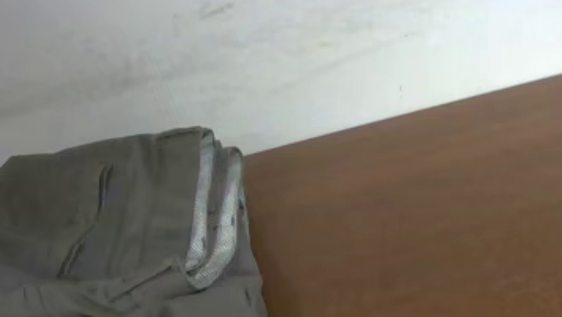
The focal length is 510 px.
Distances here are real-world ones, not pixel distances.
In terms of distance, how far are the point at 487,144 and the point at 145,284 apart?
1.183ft

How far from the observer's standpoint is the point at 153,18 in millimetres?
579

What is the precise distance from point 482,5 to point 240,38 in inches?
11.02

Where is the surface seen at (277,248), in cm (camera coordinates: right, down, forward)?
(-0.2, 8.0, 45.2)

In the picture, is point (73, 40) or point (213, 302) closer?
point (213, 302)

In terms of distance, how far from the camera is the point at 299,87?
617 millimetres

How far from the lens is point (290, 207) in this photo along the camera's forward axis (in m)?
0.508

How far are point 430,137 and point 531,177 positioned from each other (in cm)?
14.0

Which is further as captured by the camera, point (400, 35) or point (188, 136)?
point (400, 35)

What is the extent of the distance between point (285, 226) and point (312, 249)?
0.052 meters

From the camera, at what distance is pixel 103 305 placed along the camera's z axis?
327mm

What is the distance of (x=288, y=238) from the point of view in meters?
0.460

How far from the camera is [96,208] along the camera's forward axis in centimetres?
46.0

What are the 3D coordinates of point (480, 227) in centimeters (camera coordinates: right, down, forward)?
(16.2, 5.6, 39.6)

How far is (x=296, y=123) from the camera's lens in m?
0.635

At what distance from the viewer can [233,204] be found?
0.455 m

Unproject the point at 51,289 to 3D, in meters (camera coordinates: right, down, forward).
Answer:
(-0.143, 0.083, 0.335)

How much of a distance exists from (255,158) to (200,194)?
7.40 inches

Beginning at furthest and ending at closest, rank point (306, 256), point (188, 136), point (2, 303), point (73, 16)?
point (73, 16), point (188, 136), point (306, 256), point (2, 303)

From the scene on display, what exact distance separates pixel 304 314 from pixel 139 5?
379mm

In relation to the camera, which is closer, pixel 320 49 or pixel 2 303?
pixel 2 303

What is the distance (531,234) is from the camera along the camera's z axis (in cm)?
37.1

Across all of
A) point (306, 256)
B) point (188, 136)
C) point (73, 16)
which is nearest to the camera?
point (306, 256)
